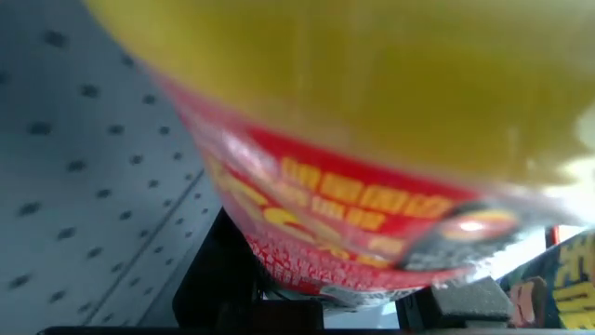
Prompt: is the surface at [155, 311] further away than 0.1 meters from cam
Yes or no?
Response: yes

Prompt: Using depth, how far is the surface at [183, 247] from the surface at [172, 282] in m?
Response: 0.031 meters

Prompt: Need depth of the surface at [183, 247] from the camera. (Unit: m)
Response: 0.238 meters

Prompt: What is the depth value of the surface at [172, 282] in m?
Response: 0.242 meters

